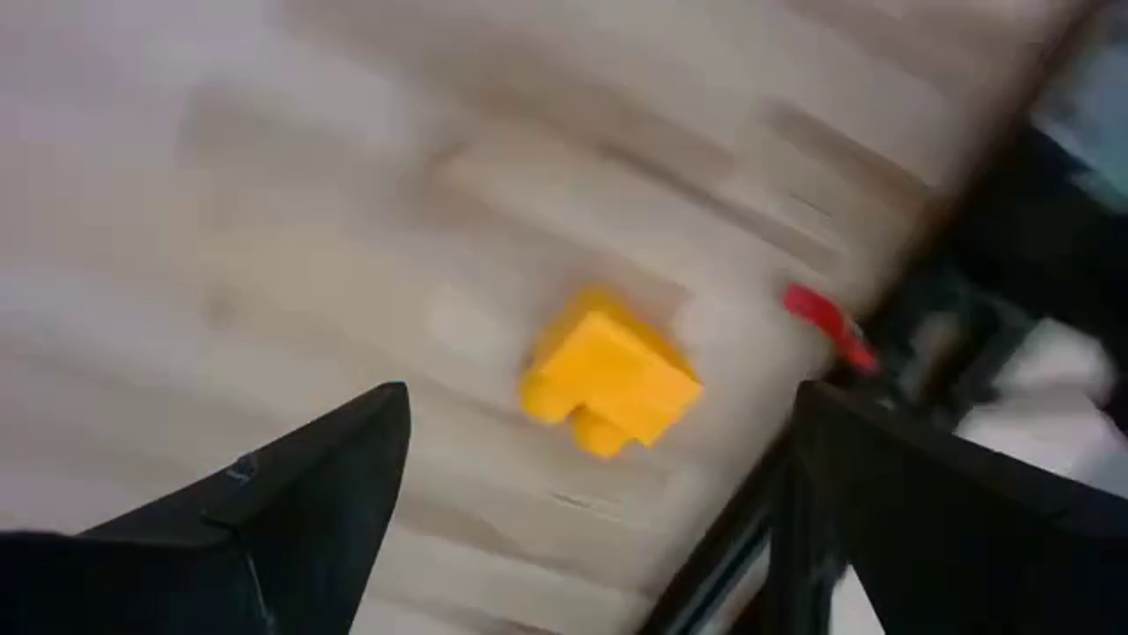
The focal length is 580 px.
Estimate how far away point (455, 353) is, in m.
0.267
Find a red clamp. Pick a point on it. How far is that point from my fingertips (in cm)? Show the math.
Where the fingertips would meet: at (616, 411), depth: about 10.9 cm
Red clamp: at (829, 330), depth: about 27.5 cm
Forward = object depth - fingertip depth = 27.5 - 10.9 = 16.6 cm
Right of the fingertips: about 11.8 cm
Down from the fingertips: about -1.0 cm
Total distance = sqrt(forward^2 + right^2 + down^2) = sqrt(16.6^2 + 11.8^2 + (-1.0)^2) = 20.4 cm
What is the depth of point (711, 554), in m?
0.319
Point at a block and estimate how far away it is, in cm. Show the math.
Position in the image: (607, 374)
Edge pixels: (545, 332), (665, 433)
Size in the image = sqrt((665 - 545)^2 + (433 - 332)^2) = 157 px
Physical size: about 6.9 cm
Depth = focal length * physical size / size in the image = 580 * 6.9 / 157 = 25.5 cm
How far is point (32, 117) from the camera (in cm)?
21.4
